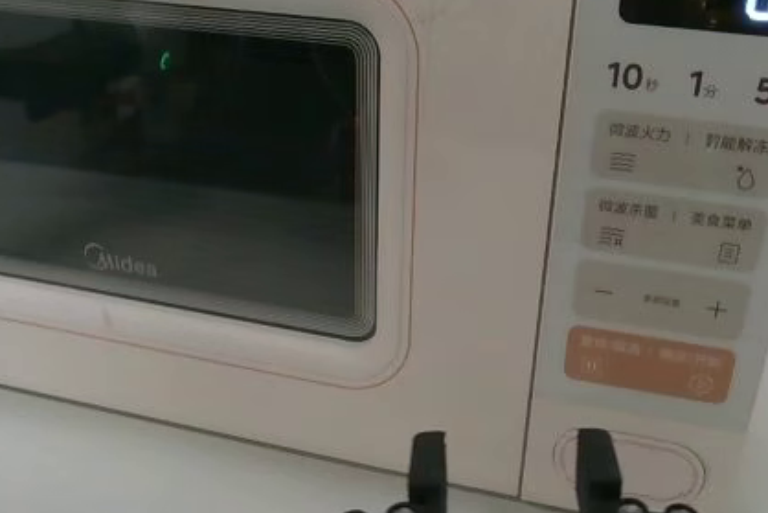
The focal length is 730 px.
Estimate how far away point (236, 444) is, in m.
0.340
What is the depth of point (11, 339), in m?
0.329
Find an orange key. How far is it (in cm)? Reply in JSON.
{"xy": [649, 366], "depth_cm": 26.3}
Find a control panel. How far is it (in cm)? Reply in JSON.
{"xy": [697, 201], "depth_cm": 23.7}
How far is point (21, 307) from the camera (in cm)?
32.2
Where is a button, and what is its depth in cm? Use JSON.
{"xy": [638, 469], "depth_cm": 28.0}
